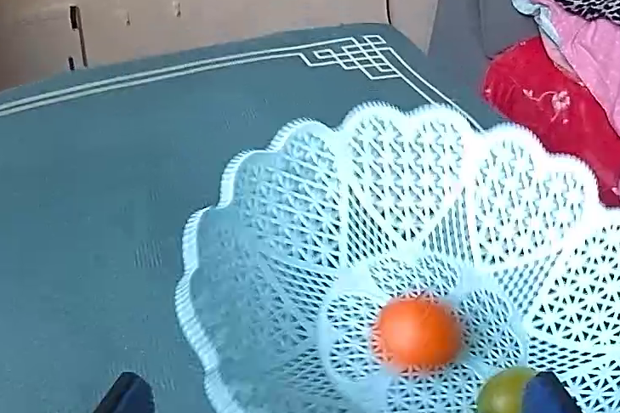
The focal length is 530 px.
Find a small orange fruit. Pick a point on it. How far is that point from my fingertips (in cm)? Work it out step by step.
Where the fingertips would meet: pixel (331, 379), depth ≈ 13.1 cm
Small orange fruit: pixel (416, 333), depth ≈ 21.4 cm
Forward = object depth − fingertip depth = 21.4 − 13.1 = 8.3 cm
Right of the fingertips ≈ 3.5 cm
Down from the fingertips ≈ 0.3 cm
Straight-line distance = √(forward² + right² + down²) = √(8.3² + 3.5² + 0.3²) = 9.0 cm
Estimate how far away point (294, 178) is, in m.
0.26
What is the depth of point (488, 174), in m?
0.28
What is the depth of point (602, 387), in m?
0.21
